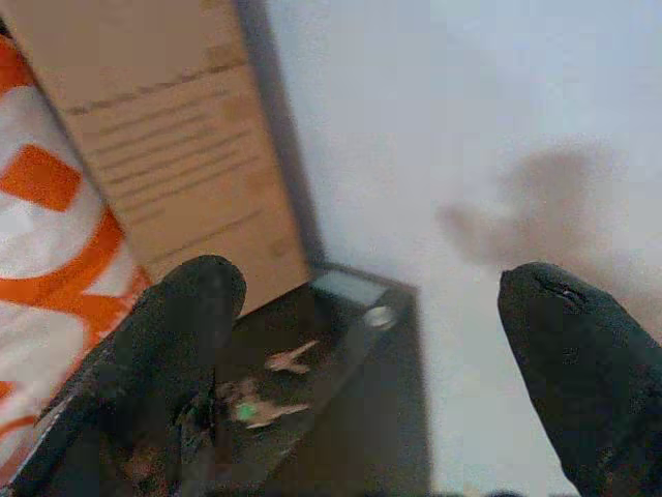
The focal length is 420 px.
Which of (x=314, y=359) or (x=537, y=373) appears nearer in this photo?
(x=537, y=373)

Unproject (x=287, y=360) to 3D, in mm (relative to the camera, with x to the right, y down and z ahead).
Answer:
(-50, 118, 444)

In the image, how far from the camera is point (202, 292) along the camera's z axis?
8.2 cm

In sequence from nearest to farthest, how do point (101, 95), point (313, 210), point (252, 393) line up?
point (101, 95) < point (252, 393) < point (313, 210)

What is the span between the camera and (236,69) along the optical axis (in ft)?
1.293

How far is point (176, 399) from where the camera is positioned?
0.069 meters

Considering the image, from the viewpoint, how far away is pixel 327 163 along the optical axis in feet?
1.641

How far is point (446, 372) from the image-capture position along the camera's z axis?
602mm

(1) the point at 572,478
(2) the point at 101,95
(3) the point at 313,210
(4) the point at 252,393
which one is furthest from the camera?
(3) the point at 313,210

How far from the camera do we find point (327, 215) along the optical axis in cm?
55.3

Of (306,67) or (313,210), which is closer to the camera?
(306,67)

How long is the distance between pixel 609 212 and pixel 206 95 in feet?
1.209

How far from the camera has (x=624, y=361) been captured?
6.5 centimetres

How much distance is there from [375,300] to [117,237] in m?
0.291

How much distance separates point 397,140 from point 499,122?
0.338 ft

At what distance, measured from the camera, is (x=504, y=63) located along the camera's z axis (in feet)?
1.100

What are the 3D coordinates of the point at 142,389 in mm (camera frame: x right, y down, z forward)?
(-28, 21, 61)

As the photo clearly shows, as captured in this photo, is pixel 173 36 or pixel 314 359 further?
pixel 314 359

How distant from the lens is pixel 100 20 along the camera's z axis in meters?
0.326

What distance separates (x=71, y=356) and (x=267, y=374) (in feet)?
0.616

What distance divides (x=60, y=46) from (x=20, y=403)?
30.7 centimetres

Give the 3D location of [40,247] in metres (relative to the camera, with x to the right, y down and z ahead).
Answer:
(-0.255, 0.000, 0.365)

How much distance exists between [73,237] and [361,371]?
0.998 ft
